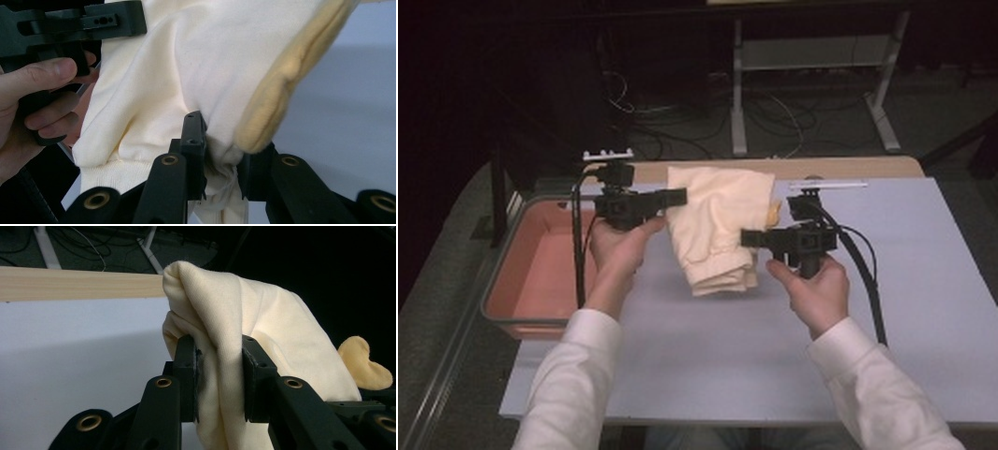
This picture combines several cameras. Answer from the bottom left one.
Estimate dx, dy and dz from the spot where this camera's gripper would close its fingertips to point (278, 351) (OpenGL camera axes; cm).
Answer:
(4.3, -0.1, -1.8)

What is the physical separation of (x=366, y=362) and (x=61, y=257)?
158.7 centimetres

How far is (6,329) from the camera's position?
0.803 feet

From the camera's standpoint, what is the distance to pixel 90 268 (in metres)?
1.329

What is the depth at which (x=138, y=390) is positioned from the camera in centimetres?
27.6

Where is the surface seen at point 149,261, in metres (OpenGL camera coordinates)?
(-0.405, 0.648, -1.697)

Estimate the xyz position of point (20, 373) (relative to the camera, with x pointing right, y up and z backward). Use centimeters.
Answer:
(-19.8, -4.0, -22.4)

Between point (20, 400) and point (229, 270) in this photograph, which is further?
point (229, 270)

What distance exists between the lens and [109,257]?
1.491m

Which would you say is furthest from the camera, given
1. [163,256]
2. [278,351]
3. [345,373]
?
[163,256]

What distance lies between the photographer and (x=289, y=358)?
0.143 meters

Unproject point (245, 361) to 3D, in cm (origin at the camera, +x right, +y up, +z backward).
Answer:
(2.0, -1.0, -8.5)

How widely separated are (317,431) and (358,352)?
16.0 centimetres

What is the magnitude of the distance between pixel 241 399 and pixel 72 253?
162.5 cm

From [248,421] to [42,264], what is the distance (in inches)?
59.38

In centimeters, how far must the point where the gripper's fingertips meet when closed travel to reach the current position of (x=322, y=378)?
9.0

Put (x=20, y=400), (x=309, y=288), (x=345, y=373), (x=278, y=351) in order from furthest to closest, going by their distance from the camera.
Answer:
1. (x=309, y=288)
2. (x=20, y=400)
3. (x=345, y=373)
4. (x=278, y=351)

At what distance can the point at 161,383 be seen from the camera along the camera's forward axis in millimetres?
71

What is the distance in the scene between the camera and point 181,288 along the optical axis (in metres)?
0.097

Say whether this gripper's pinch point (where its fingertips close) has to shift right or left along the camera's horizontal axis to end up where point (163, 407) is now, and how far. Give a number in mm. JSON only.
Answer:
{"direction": "left", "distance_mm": 19}

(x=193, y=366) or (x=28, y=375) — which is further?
(x=28, y=375)

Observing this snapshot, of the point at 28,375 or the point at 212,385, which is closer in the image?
the point at 212,385

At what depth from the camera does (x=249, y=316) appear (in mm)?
124

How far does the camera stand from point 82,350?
27.3 cm

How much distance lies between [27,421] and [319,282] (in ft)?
4.213

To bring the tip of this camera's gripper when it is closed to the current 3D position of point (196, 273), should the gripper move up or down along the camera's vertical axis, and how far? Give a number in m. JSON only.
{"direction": "up", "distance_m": 0.037}

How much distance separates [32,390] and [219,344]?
0.779ft
